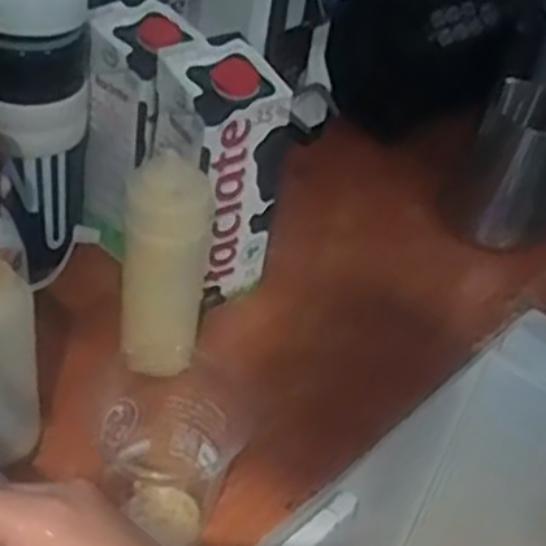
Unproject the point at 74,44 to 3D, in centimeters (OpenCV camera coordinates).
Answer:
(-14.4, -16.5, 64.2)

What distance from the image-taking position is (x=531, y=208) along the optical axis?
817 mm

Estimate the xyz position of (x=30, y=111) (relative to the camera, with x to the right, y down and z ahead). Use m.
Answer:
(-0.177, -0.118, 0.642)

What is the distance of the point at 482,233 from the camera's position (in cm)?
86.9

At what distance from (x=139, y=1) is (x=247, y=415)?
33.6 cm

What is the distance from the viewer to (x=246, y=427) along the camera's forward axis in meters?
0.64

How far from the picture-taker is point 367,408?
0.69 meters

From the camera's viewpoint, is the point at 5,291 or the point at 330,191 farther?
the point at 330,191

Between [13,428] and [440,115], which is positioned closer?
[13,428]

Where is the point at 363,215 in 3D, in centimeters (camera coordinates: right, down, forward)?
(8.5, -5.4, 85.5)

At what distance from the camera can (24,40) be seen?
2.016ft

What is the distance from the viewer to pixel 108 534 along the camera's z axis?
14.30 inches

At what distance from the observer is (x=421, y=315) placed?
0.75m

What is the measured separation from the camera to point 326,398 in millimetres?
682

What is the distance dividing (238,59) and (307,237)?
22.0 centimetres

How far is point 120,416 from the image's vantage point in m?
0.54

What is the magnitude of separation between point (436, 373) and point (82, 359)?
0.931 feet

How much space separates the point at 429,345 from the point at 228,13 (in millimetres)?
346

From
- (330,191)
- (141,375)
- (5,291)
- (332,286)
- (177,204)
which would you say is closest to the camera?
(5,291)

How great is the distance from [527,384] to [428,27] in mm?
360

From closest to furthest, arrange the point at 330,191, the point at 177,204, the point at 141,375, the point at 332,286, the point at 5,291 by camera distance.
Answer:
the point at 5,291 → the point at 177,204 → the point at 141,375 → the point at 332,286 → the point at 330,191

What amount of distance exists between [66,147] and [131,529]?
1.232 feet

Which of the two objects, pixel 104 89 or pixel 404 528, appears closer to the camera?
pixel 104 89
